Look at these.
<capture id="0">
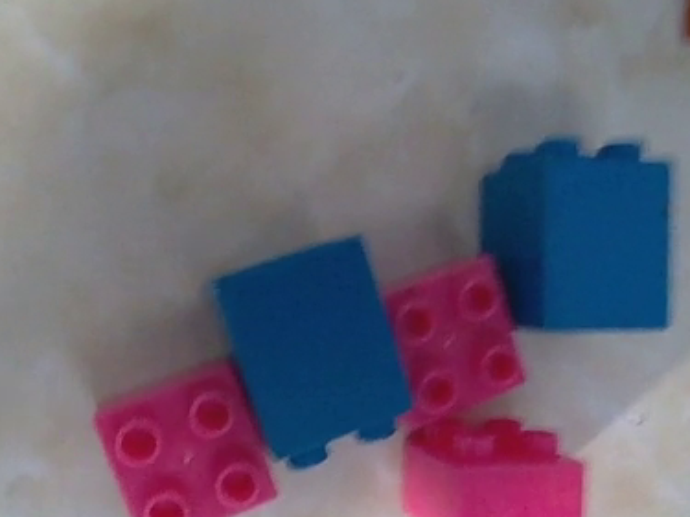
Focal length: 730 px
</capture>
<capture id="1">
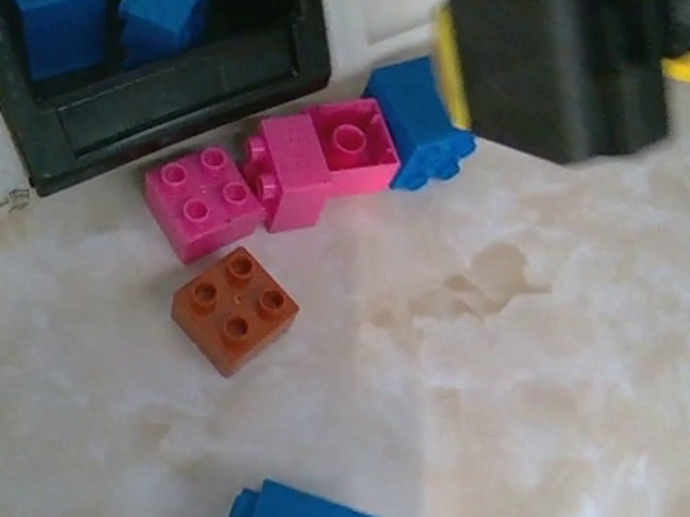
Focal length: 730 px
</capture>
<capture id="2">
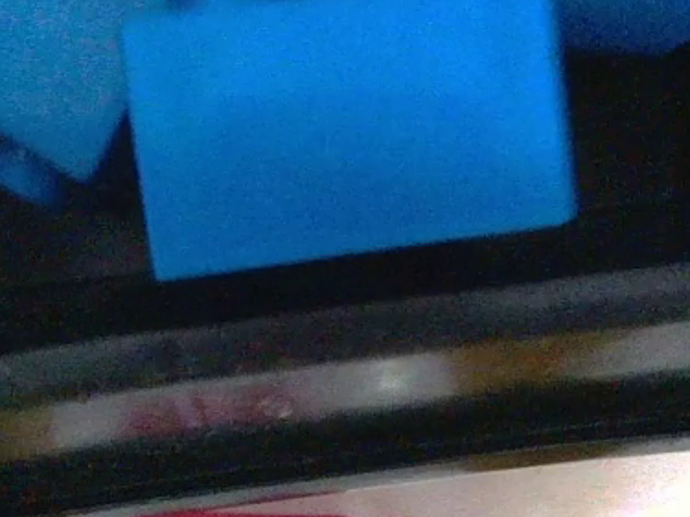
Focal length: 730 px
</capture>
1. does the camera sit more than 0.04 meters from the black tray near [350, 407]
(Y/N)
Y
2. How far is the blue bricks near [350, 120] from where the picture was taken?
0.054 meters
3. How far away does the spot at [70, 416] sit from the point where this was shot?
0.059 meters
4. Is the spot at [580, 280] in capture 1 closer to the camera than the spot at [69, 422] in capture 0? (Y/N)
N
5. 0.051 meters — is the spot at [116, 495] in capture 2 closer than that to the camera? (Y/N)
N
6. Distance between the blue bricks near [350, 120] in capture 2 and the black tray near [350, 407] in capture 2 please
0.026 meters
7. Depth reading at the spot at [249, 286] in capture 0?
0.142 meters
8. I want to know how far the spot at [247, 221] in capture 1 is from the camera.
0.268 meters
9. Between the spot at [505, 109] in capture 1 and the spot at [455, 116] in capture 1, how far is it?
0.018 meters
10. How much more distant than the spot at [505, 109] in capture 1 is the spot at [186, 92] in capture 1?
0.060 meters
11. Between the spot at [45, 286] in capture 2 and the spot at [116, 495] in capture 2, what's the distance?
0.039 meters
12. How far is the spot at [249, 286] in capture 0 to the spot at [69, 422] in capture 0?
0.058 meters
